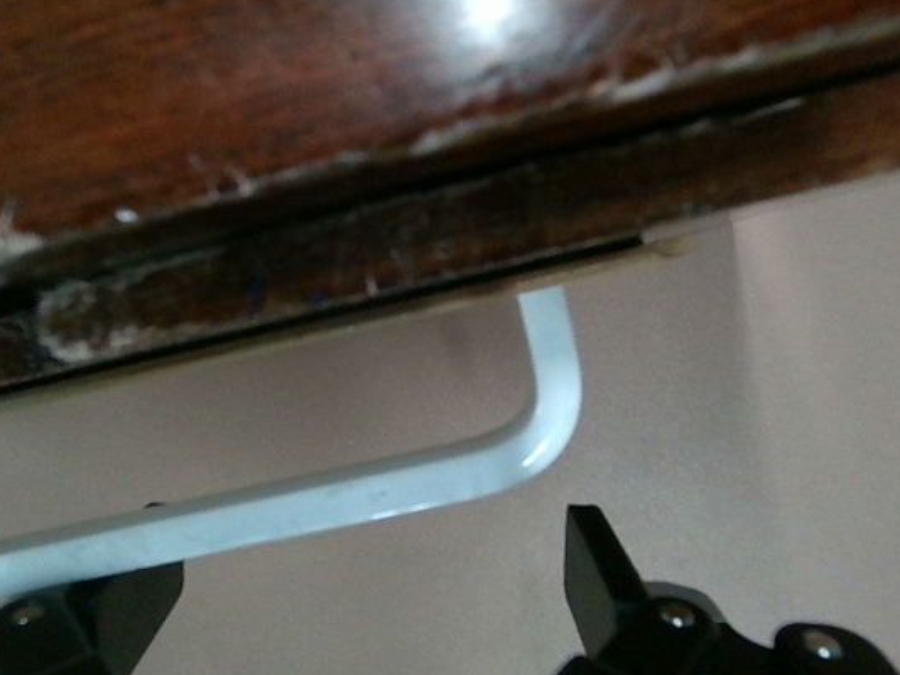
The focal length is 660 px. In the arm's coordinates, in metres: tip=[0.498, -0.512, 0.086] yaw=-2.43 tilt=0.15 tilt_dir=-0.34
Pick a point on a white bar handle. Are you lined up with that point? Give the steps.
White bar handle: at (375, 490)
Where the gripper would land: (407, 458)
Error right in the picture ≈ 0.010 m, after correcting for the viewing angle (in raw pixels, the point is left of the landing spot)
Error up in the picture ≈ 0.028 m, after correcting for the viewing angle (in raw pixels, the point is below the landing spot)
Picture right, in the arm's axes = (cos(yaw), sin(yaw)) = (cos(-2.43), sin(-2.43)) = (-0.757, -0.653)
Picture up, in the arm's axes = (-sin(yaw), cos(yaw)) = (0.653, -0.757)
Move = error right × picture right + error up × picture up = 0.010 × (-0.757, -0.653) + 0.028 × (0.653, -0.757) = (0.011, -0.028) m
New position = tip + move = (0.498, -0.512) + (0.011, -0.028) = (0.509, -0.540) m
Distance to move = √(0.011² + (-0.028)²) = 0.030 m
Lined up (within 0.02 m)? 0.030 ≥ 0.02, so no
